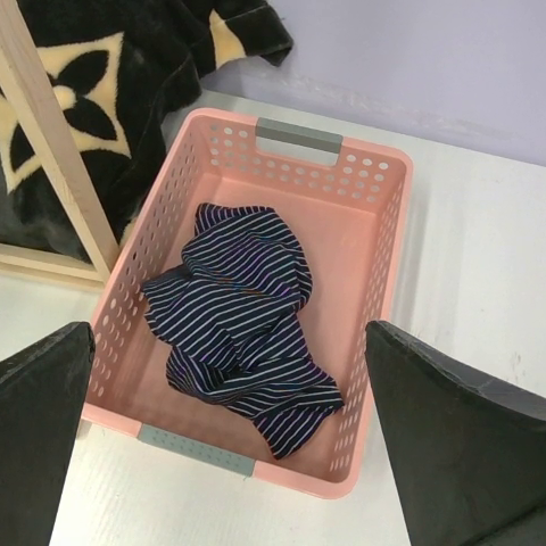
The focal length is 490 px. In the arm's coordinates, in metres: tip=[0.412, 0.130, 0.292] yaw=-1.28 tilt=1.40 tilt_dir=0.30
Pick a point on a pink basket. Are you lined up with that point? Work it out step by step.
Pink basket: pixel (339, 201)
Where the gripper would land, going straight down: (230, 446)
Error right in the image ≈ 0.109 m
Error up in the image ≈ 0.250 m
Image right, in the arm's axes = (cos(yaw), sin(yaw)) = (cos(-1.28), sin(-1.28)) = (0.287, -0.958)
Image up, in the arm's axes = (-sin(yaw), cos(yaw)) = (0.958, 0.287)
Move = error right · image right + error up · image up = 0.109 · (0.287, -0.958) + 0.250 · (0.958, 0.287) = (0.271, -0.033) m
New position = tip + move = (0.412, 0.130) + (0.271, -0.033) = (0.683, 0.097) m
Distance to move = √(0.271² + (-0.033)²) = 0.273 m
Lined up (within 0.02 m)? 0.273 ≥ 0.02, so no
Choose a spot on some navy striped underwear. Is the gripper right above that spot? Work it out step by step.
Navy striped underwear: pixel (225, 300)
Where the gripper would land, going straight down: (230, 446)
Error right in the image ≈ -0.004 m
Error up in the image ≈ 0.102 m
Image right, in the arm's axes = (cos(yaw), sin(yaw)) = (cos(-1.28), sin(-1.28)) = (0.287, -0.958)
Image up, in the arm's axes = (-sin(yaw), cos(yaw)) = (0.958, 0.287)
Move = error right · image right + error up · image up = -0.004 · (0.287, -0.958) + 0.102 · (0.958, 0.287) = (0.097, 0.033) m
New position = tip + move = (0.412, 0.130) + (0.097, 0.033) = (0.509, 0.163) m
Distance to move = √(0.097² + 0.033²) = 0.102 m
Lined up (within 0.02 m)? 0.102 ≥ 0.02, so no
